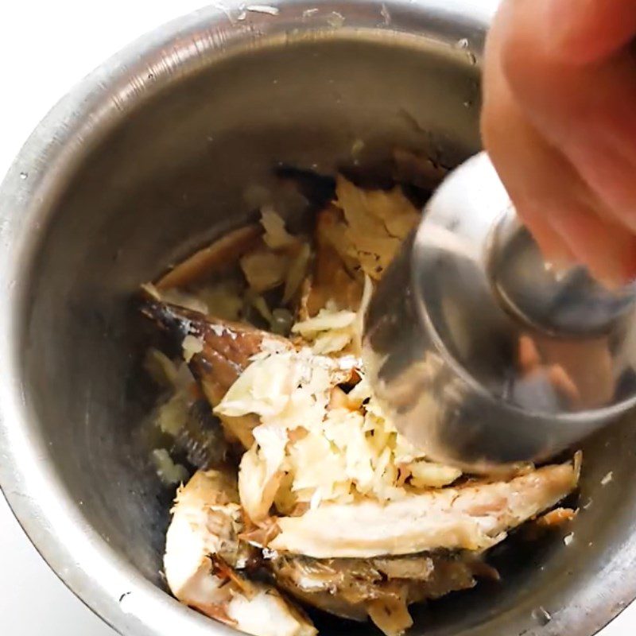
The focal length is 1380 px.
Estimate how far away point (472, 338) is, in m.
0.25
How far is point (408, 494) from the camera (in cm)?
31.8
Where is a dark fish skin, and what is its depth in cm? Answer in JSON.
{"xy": [214, 354], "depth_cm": 34.1}
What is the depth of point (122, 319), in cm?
33.6
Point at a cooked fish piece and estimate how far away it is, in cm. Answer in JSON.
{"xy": [426, 517], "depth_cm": 31.0}
